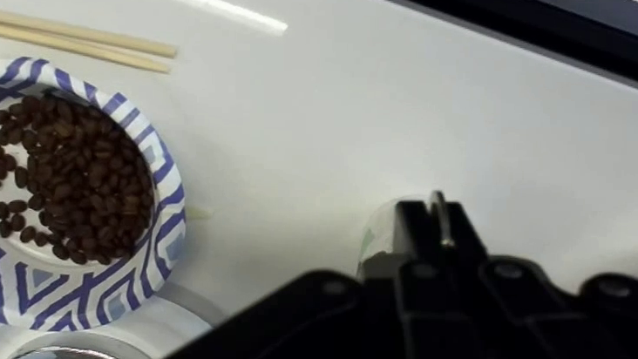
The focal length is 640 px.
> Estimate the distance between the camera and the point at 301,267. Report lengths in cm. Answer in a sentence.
The range from the camera to the point at 301,267 is 37.4 centimeters.
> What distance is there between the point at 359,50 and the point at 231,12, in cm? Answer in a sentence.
The vector from the point at 359,50 to the point at 231,12 has a length of 6.8 centimeters.
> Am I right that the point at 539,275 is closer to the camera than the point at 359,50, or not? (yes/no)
Yes
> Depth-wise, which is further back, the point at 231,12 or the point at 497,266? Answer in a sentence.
Between the point at 231,12 and the point at 497,266, the one lying at greater depth is the point at 231,12.
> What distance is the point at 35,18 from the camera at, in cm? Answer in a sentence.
Relative to the camera, the point at 35,18 sits at a depth of 32.9 centimeters.
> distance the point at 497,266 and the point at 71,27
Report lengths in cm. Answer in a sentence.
The Euclidean distance from the point at 497,266 to the point at 71,27 measures 27.5 centimeters.
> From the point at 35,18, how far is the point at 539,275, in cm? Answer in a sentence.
The point at 35,18 and the point at 539,275 are 29.6 centimeters apart.
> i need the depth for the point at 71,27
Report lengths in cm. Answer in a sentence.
The distance from the camera to the point at 71,27 comes out to 32.9 centimeters.
